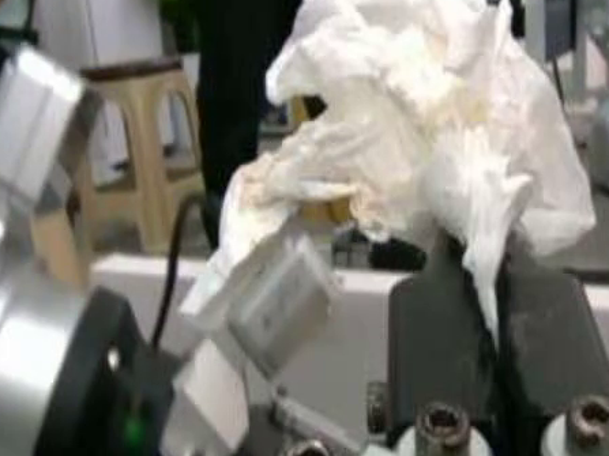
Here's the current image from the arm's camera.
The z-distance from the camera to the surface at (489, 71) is 12.8 centimetres.
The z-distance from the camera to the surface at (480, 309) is 11.3 centimetres.
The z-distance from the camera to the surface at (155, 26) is 366.5 centimetres.
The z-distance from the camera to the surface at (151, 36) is 363.2 centimetres.
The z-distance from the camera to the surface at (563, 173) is 12.9 centimetres.
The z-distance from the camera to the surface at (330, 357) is 48.0 centimetres.
